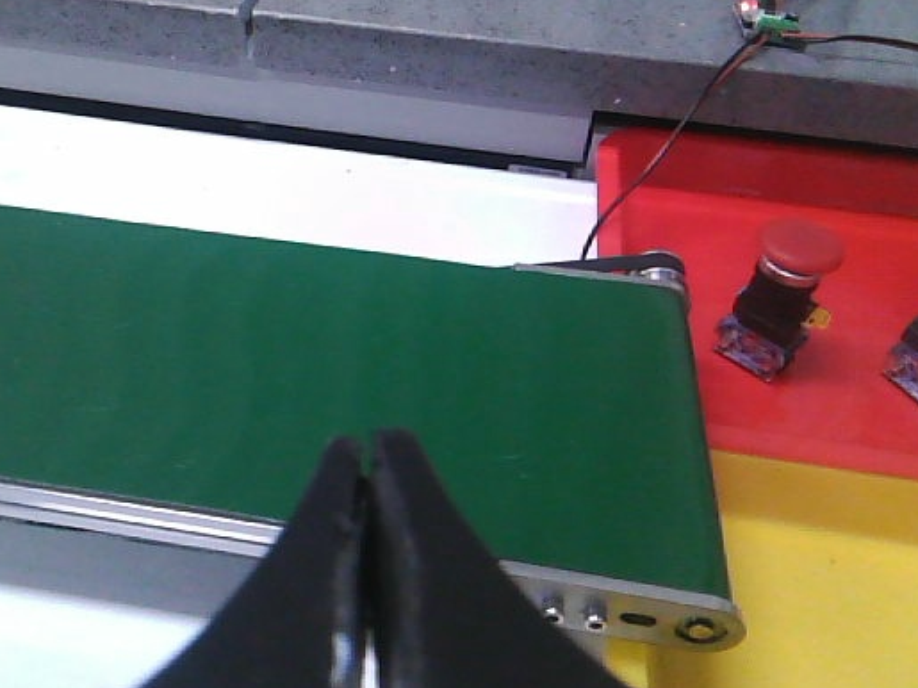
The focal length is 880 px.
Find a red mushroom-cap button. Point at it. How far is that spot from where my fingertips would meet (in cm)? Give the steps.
Where the fingertips would meet: at (388, 503), depth ≈ 11.7 cm
Red mushroom-cap button: at (801, 246), depth ≈ 40.6 cm
Ahead = object depth - fingertip depth = 40.6 - 11.7 = 28.9 cm
Right of the fingertips ≈ 19.7 cm
Down from the fingertips ≈ -3.9 cm
Distance = √(ahead² + right² + down²) = √(28.9² + 19.7² + (-3.9)²) = 35.2 cm
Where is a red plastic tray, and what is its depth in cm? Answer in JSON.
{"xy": [831, 412], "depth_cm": 43.0}
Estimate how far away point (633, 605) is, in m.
0.283
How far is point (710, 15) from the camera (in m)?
0.555
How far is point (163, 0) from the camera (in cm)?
55.4
